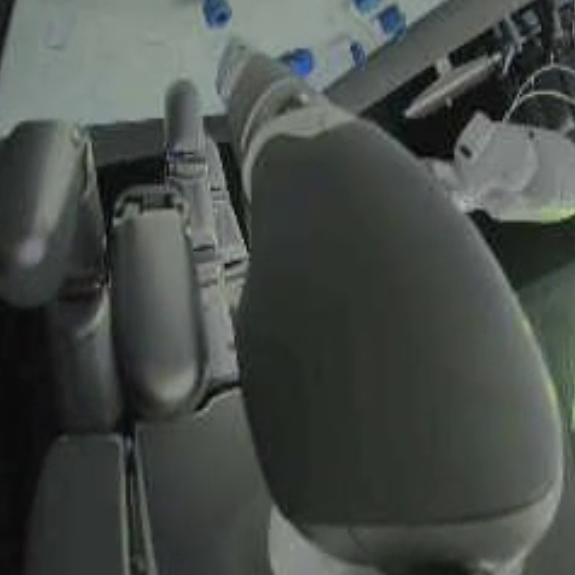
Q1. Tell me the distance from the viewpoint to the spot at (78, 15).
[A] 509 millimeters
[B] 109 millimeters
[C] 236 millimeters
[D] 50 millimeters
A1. B

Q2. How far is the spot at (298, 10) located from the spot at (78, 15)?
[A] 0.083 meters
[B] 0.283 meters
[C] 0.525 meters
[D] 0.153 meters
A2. D

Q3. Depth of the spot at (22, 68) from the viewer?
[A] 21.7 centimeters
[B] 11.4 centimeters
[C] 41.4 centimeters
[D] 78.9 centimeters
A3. B

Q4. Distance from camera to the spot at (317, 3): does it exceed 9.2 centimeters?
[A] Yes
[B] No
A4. A

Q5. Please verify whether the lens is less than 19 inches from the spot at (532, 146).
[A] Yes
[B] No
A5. A

